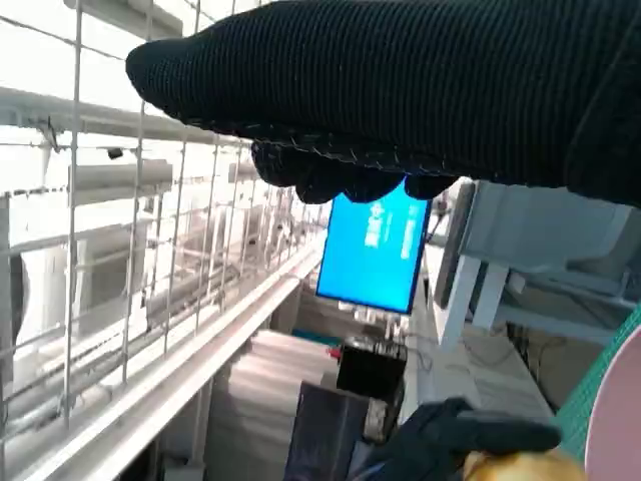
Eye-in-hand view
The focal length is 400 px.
<question>Are the camera and the glove @ 401,90 separated by more than 3.2 cm? Answer yes or no.</question>
<answer>yes</answer>
<question>Please give distance of point 378,100 from point 476,70. Give it in centimeters.</question>
<answer>1.4 cm</answer>
